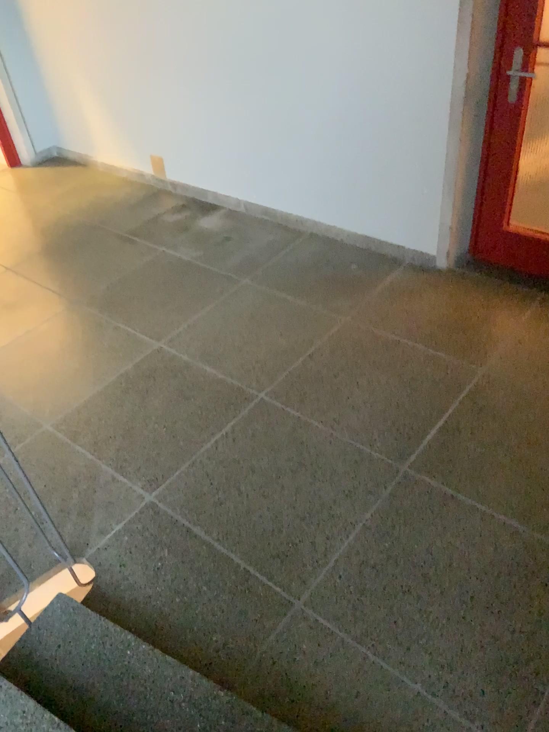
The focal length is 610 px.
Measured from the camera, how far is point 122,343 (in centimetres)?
315

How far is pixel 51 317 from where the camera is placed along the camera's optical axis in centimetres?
340

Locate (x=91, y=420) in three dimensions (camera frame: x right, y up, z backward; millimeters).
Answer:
(-814, -278, -2729)

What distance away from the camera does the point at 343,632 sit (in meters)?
1.88

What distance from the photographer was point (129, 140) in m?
4.51

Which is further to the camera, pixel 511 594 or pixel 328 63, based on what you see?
pixel 328 63

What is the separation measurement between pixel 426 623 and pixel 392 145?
2.28 meters

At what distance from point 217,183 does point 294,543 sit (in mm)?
2774

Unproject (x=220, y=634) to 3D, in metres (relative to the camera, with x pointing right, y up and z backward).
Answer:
(-0.17, -0.87, -1.91)

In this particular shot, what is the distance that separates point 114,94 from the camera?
434 centimetres

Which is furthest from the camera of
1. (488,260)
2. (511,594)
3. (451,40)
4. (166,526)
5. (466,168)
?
(488,260)

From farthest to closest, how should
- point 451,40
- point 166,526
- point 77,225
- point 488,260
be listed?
point 77,225, point 488,260, point 451,40, point 166,526

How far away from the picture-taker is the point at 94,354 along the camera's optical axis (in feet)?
10.2

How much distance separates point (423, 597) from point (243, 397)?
1.17 m

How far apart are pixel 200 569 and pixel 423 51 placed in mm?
2404

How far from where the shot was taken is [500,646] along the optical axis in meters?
1.81

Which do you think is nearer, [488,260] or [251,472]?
[251,472]

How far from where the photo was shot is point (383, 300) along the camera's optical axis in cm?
319

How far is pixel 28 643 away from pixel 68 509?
0.60 meters

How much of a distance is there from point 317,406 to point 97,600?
1158mm

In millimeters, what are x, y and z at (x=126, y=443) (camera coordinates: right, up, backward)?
(-629, -363, -2598)

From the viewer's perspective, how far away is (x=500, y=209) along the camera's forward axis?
3096 mm

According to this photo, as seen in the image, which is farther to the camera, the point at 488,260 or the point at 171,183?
the point at 171,183
